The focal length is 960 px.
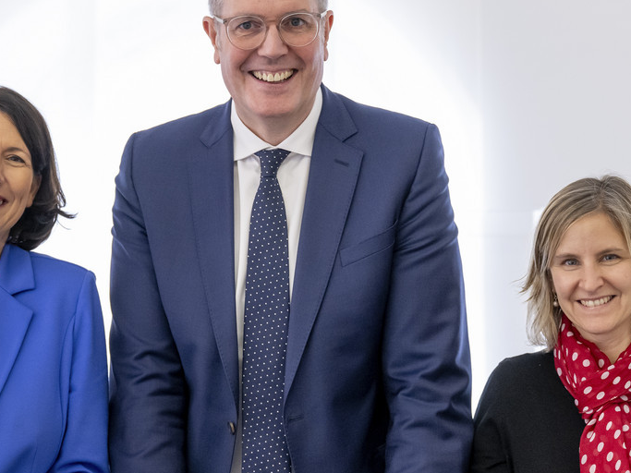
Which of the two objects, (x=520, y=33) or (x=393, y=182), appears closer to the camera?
(x=393, y=182)

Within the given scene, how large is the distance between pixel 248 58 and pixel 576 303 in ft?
2.84

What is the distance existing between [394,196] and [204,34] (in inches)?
72.7

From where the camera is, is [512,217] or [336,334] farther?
[512,217]

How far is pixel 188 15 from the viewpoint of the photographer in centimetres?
359

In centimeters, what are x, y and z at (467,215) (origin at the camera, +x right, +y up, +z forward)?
(57, 8, 364)

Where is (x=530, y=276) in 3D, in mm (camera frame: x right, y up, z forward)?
(484, -90, 2180)

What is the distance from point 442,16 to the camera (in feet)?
11.9

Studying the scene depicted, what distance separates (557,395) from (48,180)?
46.7 inches

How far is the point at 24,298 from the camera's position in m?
1.96

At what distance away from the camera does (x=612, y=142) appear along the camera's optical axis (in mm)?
3636

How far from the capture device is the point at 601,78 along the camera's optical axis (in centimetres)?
363

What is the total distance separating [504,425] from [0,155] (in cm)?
119

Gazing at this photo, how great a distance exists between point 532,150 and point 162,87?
55.7 inches

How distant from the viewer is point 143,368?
6.40 feet

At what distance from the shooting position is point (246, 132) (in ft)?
6.64

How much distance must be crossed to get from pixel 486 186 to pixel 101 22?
5.17 feet

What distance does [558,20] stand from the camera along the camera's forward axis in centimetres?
363

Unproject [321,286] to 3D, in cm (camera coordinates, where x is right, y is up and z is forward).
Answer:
(1, -10, 189)

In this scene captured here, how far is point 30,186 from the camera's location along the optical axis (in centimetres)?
199
